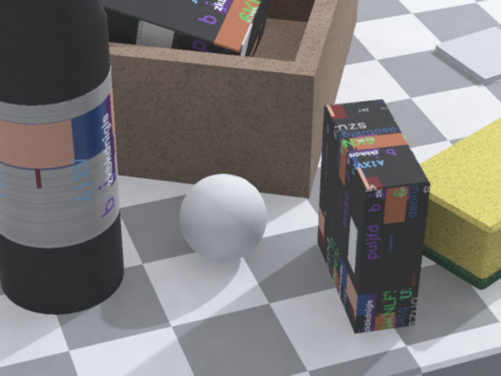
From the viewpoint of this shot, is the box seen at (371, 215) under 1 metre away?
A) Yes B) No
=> A) Yes
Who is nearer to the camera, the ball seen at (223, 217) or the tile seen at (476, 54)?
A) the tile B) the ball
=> B) the ball
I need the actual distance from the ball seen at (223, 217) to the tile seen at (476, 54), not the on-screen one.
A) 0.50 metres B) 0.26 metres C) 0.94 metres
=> B) 0.26 metres
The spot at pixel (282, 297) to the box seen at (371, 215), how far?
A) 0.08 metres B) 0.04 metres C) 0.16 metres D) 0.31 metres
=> A) 0.08 metres
